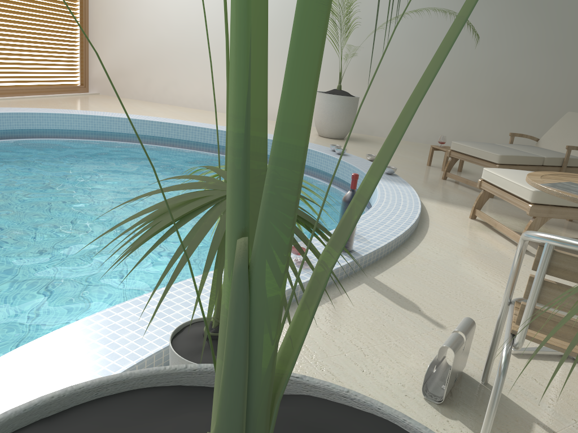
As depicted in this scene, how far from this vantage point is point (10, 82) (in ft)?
26.0

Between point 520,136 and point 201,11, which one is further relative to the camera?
point 201,11

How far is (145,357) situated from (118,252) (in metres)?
1.74

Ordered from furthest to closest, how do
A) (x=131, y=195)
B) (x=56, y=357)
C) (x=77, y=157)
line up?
(x=77, y=157)
(x=131, y=195)
(x=56, y=357)

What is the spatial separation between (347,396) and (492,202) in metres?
4.47

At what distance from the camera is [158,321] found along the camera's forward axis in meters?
1.85

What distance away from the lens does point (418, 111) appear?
8.13 metres

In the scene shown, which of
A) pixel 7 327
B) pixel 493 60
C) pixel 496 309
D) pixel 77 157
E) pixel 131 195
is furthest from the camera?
pixel 493 60

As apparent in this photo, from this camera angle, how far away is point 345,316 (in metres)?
2.23

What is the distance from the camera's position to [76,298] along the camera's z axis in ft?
8.55

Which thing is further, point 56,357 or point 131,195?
point 131,195

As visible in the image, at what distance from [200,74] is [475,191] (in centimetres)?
559

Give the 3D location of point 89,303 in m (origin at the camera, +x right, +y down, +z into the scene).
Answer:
(-1.03, 0.45, 2.58)

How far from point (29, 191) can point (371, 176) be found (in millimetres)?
4480

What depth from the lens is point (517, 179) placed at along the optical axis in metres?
3.60

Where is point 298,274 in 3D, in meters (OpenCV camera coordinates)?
(0.01, 0.04, 0.34)

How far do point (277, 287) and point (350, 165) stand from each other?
510 cm

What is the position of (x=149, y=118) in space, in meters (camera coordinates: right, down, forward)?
(-1.86, -1.31, 6.68)

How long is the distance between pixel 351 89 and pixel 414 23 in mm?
1377

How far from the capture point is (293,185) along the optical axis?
0.26 meters

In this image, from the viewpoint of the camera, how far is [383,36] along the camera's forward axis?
313 inches

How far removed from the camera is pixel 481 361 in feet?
6.59

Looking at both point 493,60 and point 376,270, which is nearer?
point 376,270
